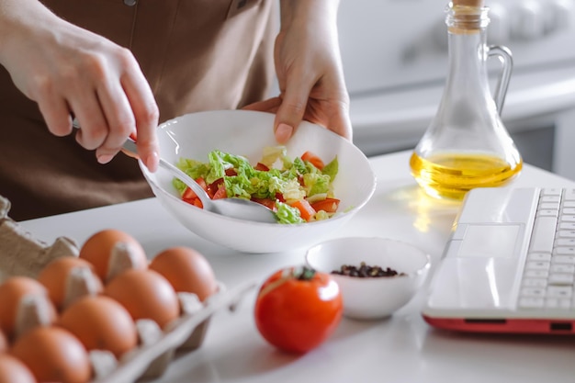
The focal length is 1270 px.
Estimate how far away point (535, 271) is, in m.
0.94
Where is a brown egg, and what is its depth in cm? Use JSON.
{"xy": [100, 324], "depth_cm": 77.4}
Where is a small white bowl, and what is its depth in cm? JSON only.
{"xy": [372, 287], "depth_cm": 90.4}
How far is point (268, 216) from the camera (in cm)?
103.5
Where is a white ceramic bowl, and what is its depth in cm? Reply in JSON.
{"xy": [252, 147], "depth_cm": 119.3}
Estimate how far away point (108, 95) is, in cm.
92.6
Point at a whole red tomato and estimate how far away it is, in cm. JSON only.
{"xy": [298, 309], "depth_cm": 85.4}
